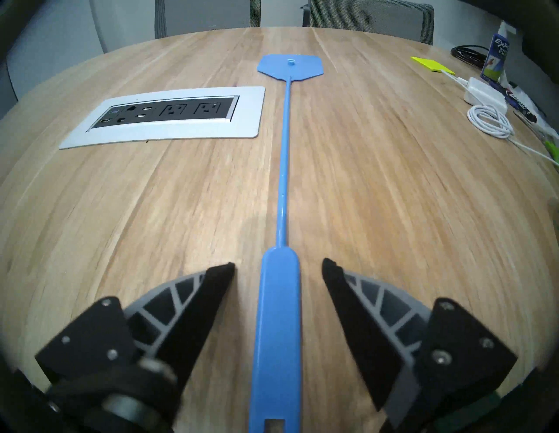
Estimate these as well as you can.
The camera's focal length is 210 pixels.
> How far is the point at [78, 151] from where the picture was taken?
A: 13.7 cm B: 20.1 cm
B
> nearer the camera? the point at [371, 9] or the point at [293, 126]
A: the point at [293, 126] B: the point at [371, 9]
A
> What's the camera depth reading for the point at [285, 104]?
A: 23.7 cm B: 37.6 cm
A
> For this photo, is the point at [430, 54] or the point at [178, 120] closer to the camera?
A: the point at [430, 54] B: the point at [178, 120]
B
> Checking: how far is the point at [430, 104] from my camera right now?
A: 13.8 cm B: 25.3 cm
B
> what is distance between the point at [178, 120] and the point at [430, 54]
A: 101.2 cm B: 64.5 cm
B
> Give me the direct distance from the point at [78, 151] to the point at [430, 104].
A: 72.0 cm B: 44.0 cm
B
